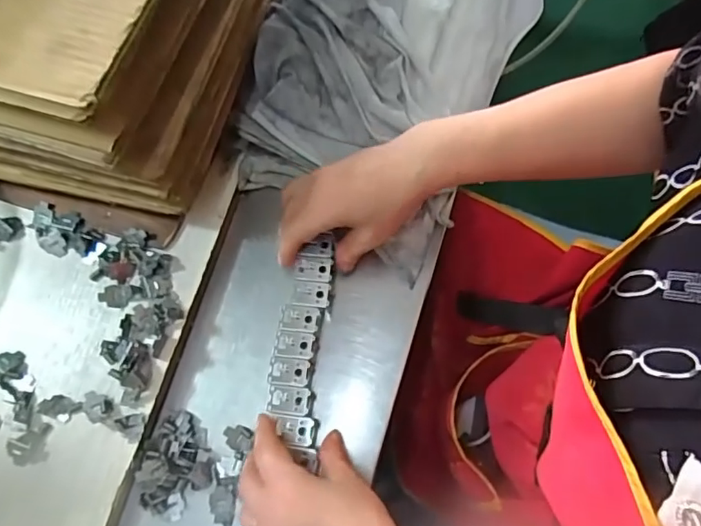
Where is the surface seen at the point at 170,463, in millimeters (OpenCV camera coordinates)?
(-144, 160, 438)

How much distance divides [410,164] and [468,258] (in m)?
0.203

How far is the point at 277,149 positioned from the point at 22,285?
0.255m

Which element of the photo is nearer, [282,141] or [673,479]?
[673,479]

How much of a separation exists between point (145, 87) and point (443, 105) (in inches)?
10.10

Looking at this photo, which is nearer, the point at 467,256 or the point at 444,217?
the point at 444,217

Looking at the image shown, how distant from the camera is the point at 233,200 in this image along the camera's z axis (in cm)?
51.3

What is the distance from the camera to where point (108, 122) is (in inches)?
12.72

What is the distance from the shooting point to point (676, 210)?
9.08 inches

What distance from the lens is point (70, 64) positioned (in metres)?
0.324

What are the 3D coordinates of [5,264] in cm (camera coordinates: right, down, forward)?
(-31.5, 0.1, 50.8)

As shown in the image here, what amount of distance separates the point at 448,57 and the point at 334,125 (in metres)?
0.120

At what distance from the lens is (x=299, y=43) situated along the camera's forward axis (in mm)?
489

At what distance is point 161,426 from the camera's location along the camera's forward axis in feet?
1.502

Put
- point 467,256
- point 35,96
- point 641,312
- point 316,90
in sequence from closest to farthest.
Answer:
point 641,312, point 35,96, point 316,90, point 467,256

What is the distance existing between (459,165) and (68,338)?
355 mm

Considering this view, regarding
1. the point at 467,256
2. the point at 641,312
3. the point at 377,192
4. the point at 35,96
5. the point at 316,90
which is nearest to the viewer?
the point at 641,312

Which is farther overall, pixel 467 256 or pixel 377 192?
pixel 467 256

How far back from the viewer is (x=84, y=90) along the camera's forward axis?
313mm

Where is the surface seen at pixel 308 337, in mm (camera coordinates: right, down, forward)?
(-35, 63, 454)

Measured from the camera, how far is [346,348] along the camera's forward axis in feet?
1.599

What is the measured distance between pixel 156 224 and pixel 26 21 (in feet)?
0.649

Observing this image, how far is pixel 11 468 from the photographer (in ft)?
1.437
